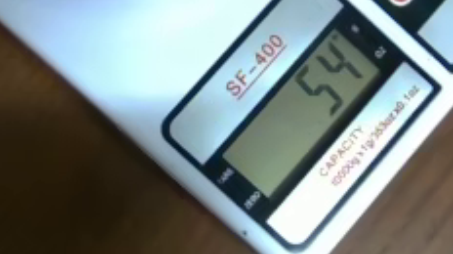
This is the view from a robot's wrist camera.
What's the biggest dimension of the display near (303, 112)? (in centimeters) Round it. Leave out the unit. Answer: 5
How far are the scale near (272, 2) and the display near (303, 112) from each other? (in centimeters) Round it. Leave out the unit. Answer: 3
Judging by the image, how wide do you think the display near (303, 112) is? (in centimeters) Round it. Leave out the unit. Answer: 2
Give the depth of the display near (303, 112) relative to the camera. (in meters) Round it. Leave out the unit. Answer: 0.19
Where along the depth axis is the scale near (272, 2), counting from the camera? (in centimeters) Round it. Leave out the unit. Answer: 19
